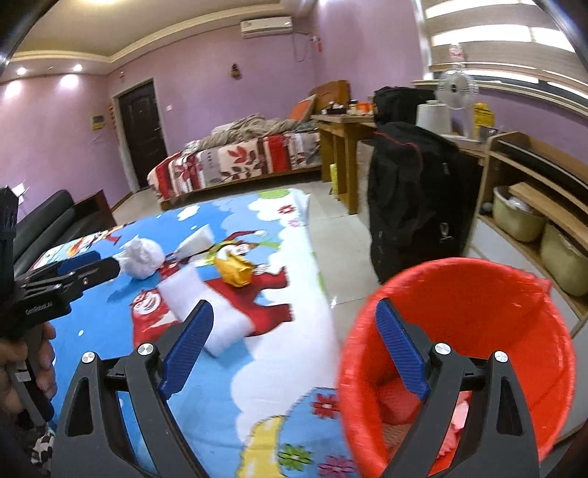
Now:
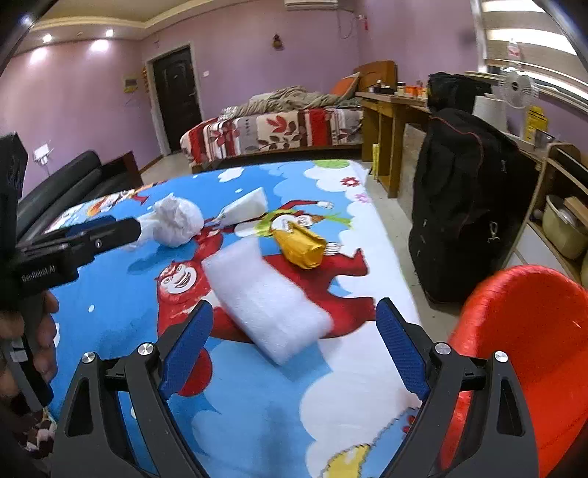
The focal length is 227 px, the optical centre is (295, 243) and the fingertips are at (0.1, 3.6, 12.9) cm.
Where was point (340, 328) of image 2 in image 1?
[260, 328]
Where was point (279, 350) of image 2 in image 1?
[214, 346]
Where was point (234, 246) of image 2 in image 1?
[180, 274]
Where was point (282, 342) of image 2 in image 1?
[216, 341]
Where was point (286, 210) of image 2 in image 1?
[229, 241]
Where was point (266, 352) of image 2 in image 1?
[206, 348]
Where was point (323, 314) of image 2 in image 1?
[246, 319]
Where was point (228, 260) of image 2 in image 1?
[174, 286]
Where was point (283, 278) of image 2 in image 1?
[219, 295]
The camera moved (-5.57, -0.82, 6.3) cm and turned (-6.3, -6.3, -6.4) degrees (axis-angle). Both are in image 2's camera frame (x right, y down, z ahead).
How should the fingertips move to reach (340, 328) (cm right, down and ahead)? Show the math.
Same point in image 1: (260, 328)
Lens distortion: small
Without the rotation = (260, 328) rotated by (6.3, 6.3, 6.4) degrees = (278, 297)
Parallax in x = 278 - 340 = -62 px
Pixels from centre = 278 - 295 = -17 px
Depth = (focal length * move right - pixels from centre * move ahead) / parallax = (227 * (-5.57) - (-17) * 6.3) / (-62) = (-1264.39 - (-107.1)) / (-62) = -1157.29 / (-62) = 18.7 cm
Right of the camera ~ 3.9 cm
Down from the camera ~ 7.5 cm
Offset = (right, down, depth) - fingertips = (3.9, 7.5, 18.7) - (0.1, 3.6, 12.9) = (3.8, 3.9, 5.8) cm
Would the fingertips close on that exact spot? no
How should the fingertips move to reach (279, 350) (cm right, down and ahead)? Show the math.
Same point in image 1: (214, 346)
Lens distortion: too large to triangulate
Estimated depth ~ 14.4 cm
Right of the camera ~ -1.1 cm
Down from the camera ~ 7.4 cm
Offset = (right, down, depth) - fingertips = (-1.1, 7.4, 14.4) - (0.1, 3.6, 12.9) = (-1.2, 3.8, 1.5) cm
Would the fingertips close on that exact spot? no
